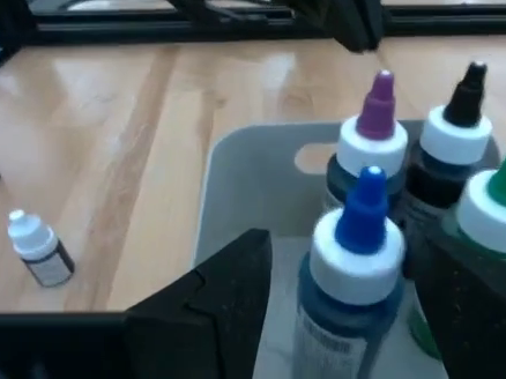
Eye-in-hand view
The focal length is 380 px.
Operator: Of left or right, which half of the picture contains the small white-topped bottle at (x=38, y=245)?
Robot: Left.
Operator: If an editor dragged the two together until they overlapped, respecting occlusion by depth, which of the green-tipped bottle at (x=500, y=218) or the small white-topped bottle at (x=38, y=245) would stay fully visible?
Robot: The green-tipped bottle.
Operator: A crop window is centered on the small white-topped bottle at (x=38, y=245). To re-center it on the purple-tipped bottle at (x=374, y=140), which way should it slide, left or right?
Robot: Right.
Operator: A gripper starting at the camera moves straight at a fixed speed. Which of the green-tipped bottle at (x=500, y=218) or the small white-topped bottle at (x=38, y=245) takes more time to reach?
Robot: The small white-topped bottle.
